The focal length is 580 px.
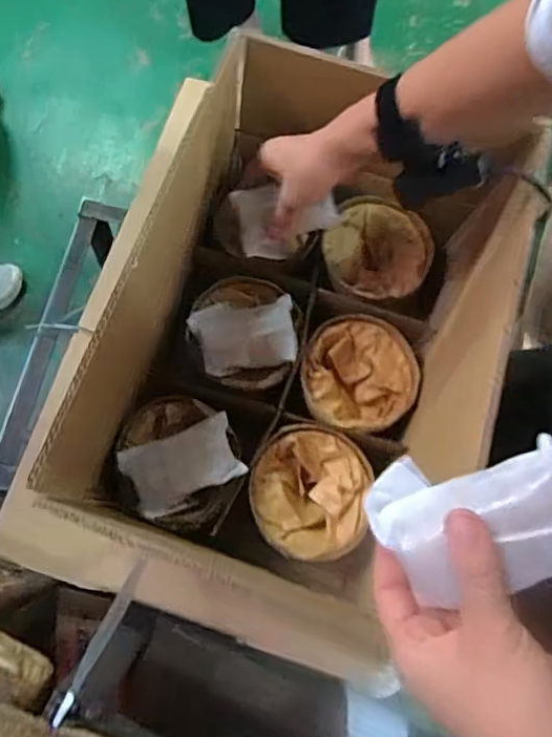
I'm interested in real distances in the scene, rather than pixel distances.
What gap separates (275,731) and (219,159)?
699 millimetres

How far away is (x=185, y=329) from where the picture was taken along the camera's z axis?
58.1 cm

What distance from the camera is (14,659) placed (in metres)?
0.43

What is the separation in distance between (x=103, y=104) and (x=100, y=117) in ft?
0.16

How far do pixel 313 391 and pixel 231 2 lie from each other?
3.727ft

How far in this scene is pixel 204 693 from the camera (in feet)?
2.62

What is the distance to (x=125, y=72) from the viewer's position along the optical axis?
1.44 metres

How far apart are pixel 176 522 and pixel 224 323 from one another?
0.617 feet

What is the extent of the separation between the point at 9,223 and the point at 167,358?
0.91 meters

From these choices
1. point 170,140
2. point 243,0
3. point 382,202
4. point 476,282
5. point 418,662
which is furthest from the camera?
point 243,0

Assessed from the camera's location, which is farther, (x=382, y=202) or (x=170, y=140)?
(x=170, y=140)

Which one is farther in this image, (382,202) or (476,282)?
(382,202)

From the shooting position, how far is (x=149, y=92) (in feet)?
4.81

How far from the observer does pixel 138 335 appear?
0.56m

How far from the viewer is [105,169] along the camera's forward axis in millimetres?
1322

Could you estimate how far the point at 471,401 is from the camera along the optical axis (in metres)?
0.53

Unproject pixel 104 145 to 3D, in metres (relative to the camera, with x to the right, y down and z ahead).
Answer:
(-0.422, -0.549, 1.356)

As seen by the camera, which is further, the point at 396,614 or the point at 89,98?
the point at 89,98

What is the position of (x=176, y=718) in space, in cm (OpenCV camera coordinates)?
(-12.5, 42.2, 75.8)

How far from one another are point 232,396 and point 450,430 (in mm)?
205

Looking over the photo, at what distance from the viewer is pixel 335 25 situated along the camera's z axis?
127.2 centimetres

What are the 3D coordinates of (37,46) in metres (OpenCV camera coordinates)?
(-0.628, -0.847, 1.409)

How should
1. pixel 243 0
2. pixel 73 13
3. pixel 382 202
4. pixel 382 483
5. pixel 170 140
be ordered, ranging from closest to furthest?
pixel 382 483 → pixel 382 202 → pixel 170 140 → pixel 243 0 → pixel 73 13
